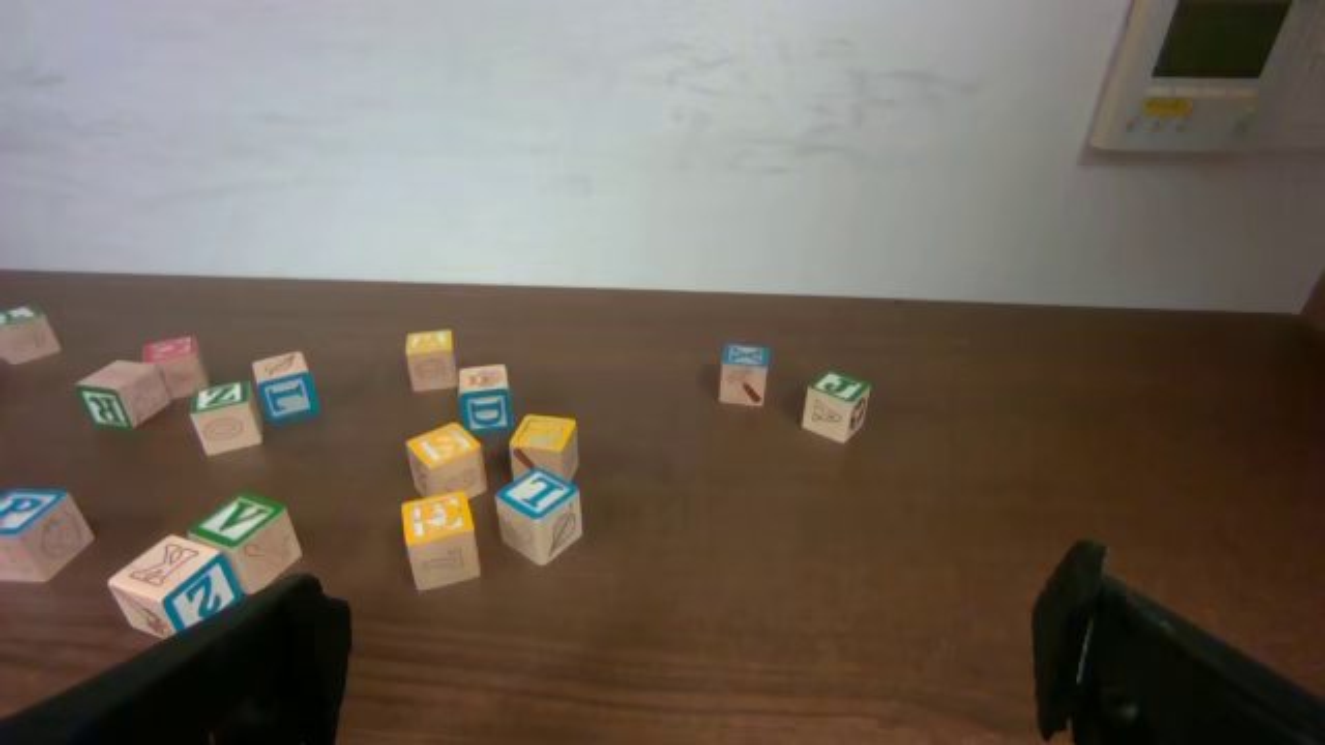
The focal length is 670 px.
Measured end to end, the blue-faced cube seen at (x=282, y=375) is approximately 0.042 m.
Straight-line distance, the block seen at (x=44, y=526) to the blue-faced cube seen at (x=282, y=375): 0.141 m.
